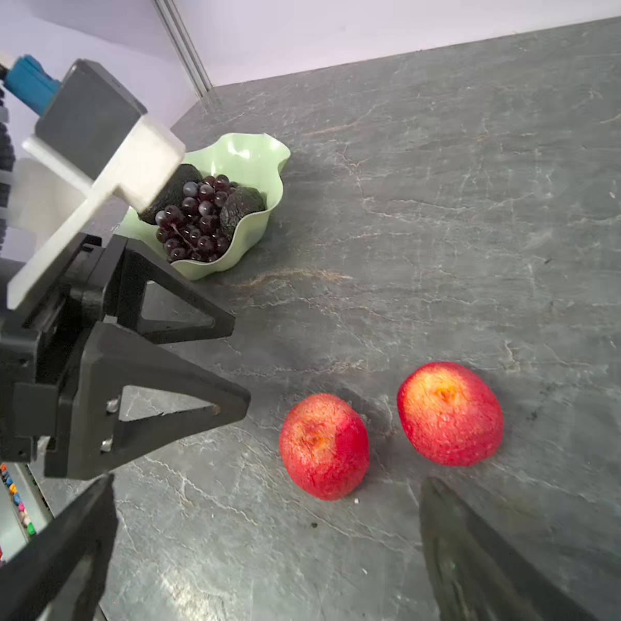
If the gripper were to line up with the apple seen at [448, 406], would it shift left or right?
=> right
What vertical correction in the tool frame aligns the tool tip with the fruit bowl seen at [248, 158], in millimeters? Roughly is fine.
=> 39 up
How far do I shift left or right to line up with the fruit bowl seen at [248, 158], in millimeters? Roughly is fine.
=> 16 to the left
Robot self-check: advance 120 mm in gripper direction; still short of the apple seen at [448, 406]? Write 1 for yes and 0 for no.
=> 0
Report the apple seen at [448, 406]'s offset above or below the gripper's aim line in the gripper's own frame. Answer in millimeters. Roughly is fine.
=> 41 down
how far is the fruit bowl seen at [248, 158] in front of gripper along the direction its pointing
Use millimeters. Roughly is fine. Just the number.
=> 408
